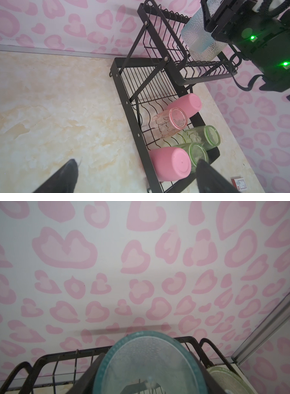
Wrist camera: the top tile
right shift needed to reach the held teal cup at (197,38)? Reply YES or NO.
YES

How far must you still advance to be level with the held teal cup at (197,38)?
26.0 centimetres

